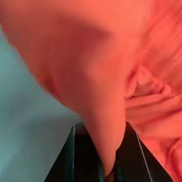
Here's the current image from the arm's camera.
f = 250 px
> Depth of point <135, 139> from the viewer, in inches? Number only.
3
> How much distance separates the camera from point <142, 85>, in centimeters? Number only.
10
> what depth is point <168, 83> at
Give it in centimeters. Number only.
10
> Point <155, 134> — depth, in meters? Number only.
0.10
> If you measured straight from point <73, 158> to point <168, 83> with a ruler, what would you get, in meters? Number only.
0.05
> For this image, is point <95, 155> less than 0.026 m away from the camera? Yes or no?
no
